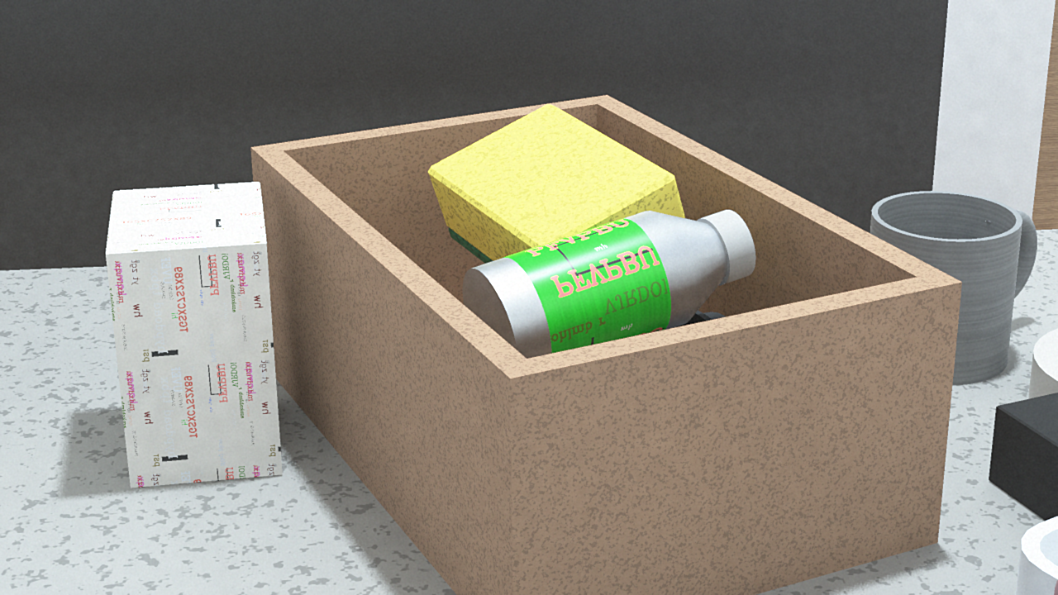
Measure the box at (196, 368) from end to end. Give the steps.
Real size ≈ 13.8 cm
Opposite edges: (180, 187), (206, 481)
Size in the image = √((206 − 180)² + (481 − 187)²) = 295 px
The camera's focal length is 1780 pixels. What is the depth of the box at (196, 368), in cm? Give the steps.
Depth = focal length × real size / size in the image = 1780 × 13.8 / 295 = 83.3 cm
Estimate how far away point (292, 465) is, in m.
0.829
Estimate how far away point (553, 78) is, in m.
1.391
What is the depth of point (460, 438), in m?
0.689
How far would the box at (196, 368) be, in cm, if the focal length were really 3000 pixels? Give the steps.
Depth = focal length × real size / size in the image = 3000 × 13.8 / 295 = 140.3 cm
